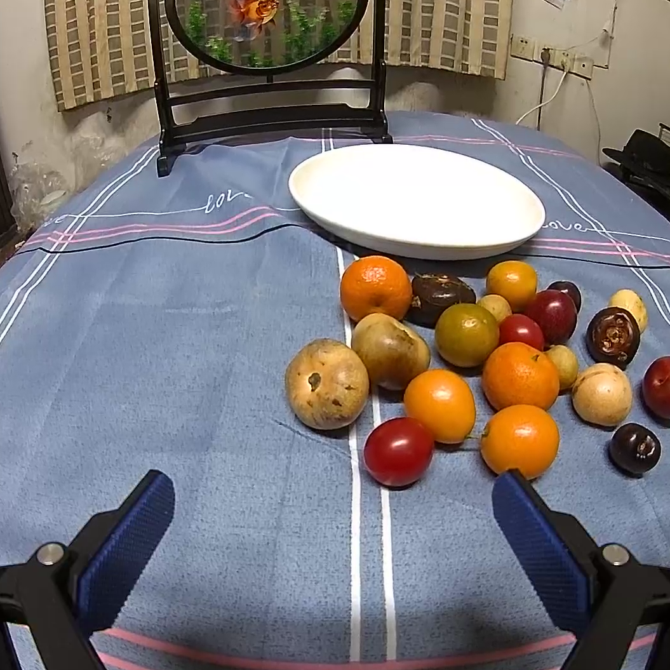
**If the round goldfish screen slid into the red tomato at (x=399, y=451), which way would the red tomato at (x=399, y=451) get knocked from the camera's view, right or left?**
right

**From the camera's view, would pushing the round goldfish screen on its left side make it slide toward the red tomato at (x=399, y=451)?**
yes

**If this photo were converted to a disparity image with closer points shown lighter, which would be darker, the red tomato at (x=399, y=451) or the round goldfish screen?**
the round goldfish screen

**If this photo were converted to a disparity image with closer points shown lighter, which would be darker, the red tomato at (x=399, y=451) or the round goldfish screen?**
the round goldfish screen

